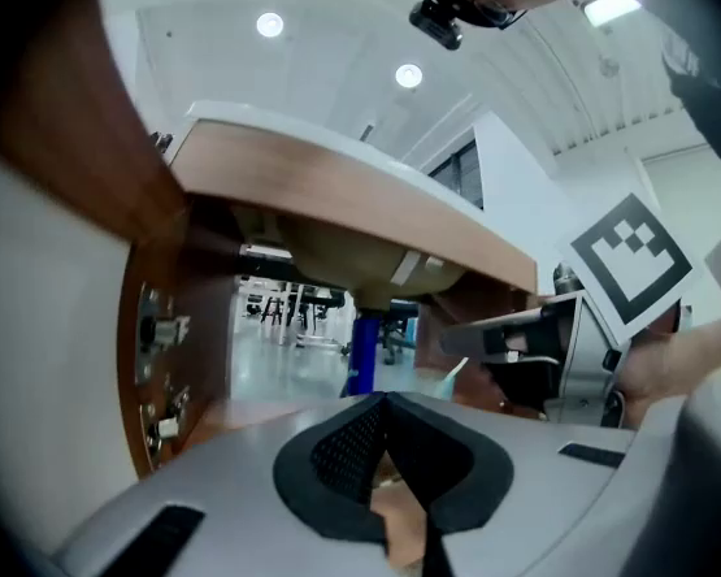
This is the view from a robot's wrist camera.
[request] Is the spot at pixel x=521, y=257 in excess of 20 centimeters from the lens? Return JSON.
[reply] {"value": true}
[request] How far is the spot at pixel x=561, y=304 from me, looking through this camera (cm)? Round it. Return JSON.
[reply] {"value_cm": 8}
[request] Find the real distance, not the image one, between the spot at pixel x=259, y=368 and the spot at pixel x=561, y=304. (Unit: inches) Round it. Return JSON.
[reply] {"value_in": 41}
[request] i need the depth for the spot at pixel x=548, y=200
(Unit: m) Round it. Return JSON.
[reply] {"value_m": 1.77}
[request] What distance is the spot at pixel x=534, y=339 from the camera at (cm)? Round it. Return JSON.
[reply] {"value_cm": 9}
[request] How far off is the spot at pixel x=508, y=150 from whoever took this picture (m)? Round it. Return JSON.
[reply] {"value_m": 2.32}
